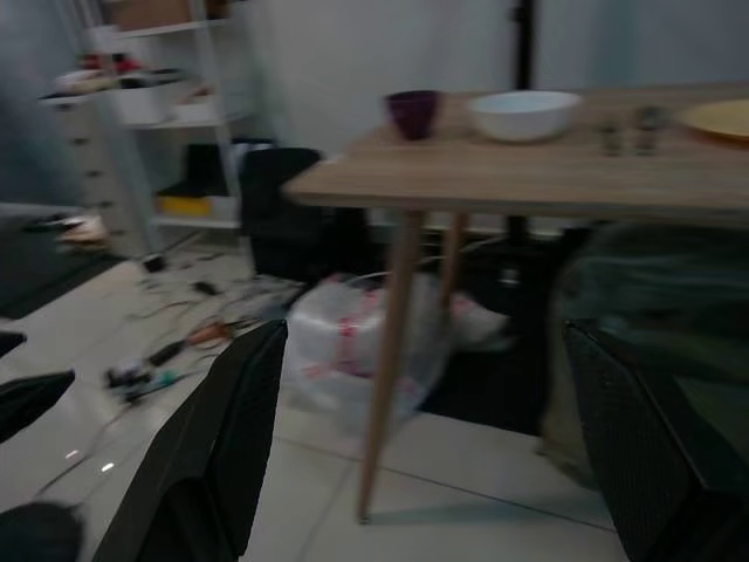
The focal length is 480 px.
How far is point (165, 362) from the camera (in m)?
1.432
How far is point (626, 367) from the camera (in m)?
0.088
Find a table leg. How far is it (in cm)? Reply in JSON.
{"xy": [404, 248], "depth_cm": 69.2}
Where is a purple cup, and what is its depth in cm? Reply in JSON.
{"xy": [412, 110], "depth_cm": 71.9}
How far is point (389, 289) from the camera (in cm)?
73.3
